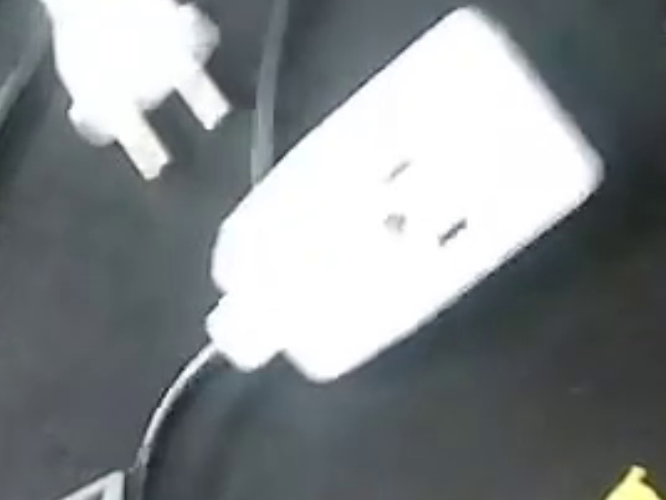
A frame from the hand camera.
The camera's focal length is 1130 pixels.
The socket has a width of 33 millimetres.
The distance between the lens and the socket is 160 millimetres.
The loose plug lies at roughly 190 millimetres from the camera.
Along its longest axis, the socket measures 63 millimetres.
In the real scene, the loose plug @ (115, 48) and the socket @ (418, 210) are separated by 62 millimetres, point to point.
